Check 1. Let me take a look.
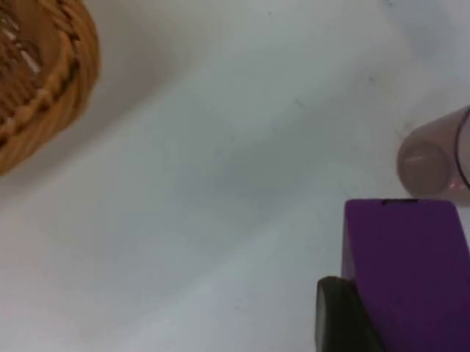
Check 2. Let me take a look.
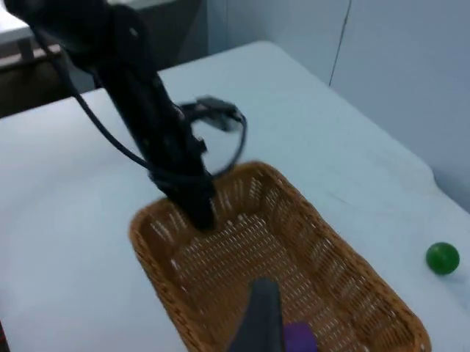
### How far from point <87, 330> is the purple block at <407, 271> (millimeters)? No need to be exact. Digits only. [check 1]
285

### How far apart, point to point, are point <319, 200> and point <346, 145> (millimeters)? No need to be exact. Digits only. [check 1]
50

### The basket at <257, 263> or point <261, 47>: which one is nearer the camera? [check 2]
basket at <257, 263>

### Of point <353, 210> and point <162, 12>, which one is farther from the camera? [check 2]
point <162, 12>

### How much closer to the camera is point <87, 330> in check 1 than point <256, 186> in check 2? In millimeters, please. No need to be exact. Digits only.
304

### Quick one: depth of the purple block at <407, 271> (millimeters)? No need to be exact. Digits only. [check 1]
111

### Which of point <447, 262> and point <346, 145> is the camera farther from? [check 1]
point <346, 145>

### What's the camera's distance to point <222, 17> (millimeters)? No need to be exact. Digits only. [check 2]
1235

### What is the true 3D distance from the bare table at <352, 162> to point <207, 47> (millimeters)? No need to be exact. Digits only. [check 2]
746

